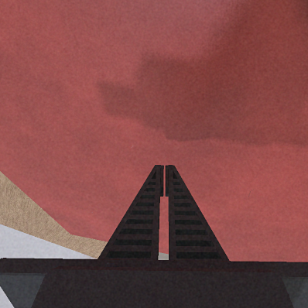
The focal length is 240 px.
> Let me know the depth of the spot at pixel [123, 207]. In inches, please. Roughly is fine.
about 11 in
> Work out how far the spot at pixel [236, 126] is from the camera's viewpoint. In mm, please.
about 139 mm
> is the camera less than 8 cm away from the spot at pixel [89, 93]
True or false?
false
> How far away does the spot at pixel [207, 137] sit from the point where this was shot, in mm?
about 153 mm
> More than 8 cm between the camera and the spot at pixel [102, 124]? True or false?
true
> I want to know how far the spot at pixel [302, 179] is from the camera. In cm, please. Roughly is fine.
about 16 cm
